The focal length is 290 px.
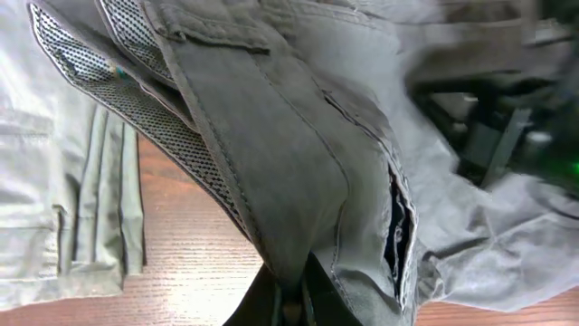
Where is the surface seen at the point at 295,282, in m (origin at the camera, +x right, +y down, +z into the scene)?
(0.001, 0.032, 0.079)

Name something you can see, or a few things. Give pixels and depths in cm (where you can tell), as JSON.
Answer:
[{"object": "clothes", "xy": [272, 154]}, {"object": "khaki trousers", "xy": [45, 199], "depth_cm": 21.2}]

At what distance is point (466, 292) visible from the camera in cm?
26.9

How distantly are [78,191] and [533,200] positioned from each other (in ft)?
1.296

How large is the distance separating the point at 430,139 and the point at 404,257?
10.8cm

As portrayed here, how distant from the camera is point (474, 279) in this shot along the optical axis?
0.880ft

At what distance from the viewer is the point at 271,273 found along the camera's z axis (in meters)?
0.076

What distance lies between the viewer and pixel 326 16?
0.245 metres

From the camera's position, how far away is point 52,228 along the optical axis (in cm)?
21.1

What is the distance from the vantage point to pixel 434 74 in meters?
0.265

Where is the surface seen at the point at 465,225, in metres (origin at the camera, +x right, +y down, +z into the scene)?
(0.161, 0.057, 0.270)

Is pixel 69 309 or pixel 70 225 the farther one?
pixel 69 309

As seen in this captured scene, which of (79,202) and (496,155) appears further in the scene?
(79,202)

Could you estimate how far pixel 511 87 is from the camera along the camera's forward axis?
17.2 cm

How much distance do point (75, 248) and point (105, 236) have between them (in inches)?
0.87

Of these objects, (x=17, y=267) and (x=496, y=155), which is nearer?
(x=496, y=155)

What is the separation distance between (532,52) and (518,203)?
0.143 meters

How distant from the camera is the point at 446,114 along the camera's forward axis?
0.231 metres
